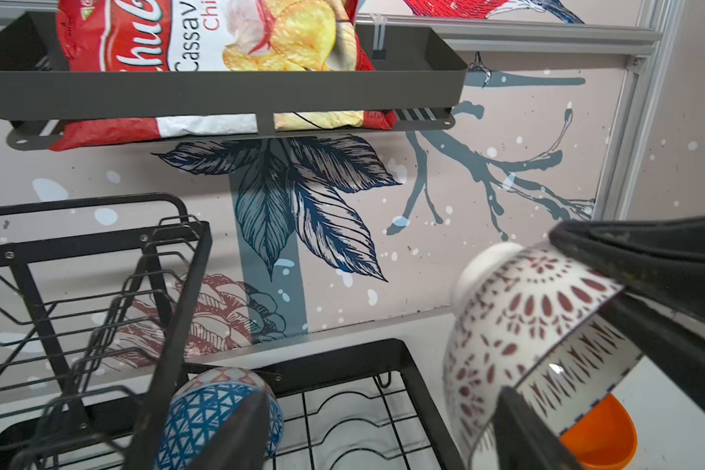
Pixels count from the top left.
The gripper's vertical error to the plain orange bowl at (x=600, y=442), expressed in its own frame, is 284 millimeters down.
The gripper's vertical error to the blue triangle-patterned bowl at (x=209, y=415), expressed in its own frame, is 205 millimeters down.
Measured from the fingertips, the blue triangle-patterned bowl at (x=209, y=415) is 286 millimeters away.
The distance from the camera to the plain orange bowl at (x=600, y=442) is 362 millimeters.
